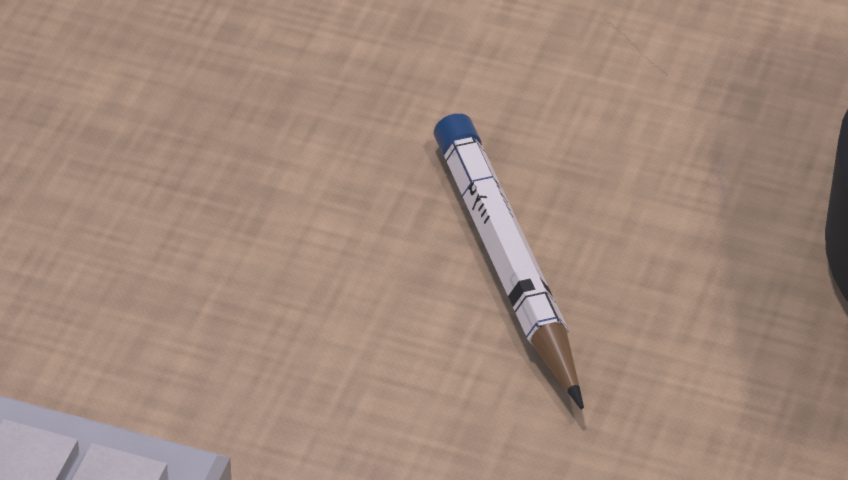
The point at (521, 457) — depth?

64.0 cm

The pencil seen at (508, 247) — depth?

67.0 cm

What distance is there between the point at (188, 38) and the pencil seen at (508, 247)?

10.5 cm

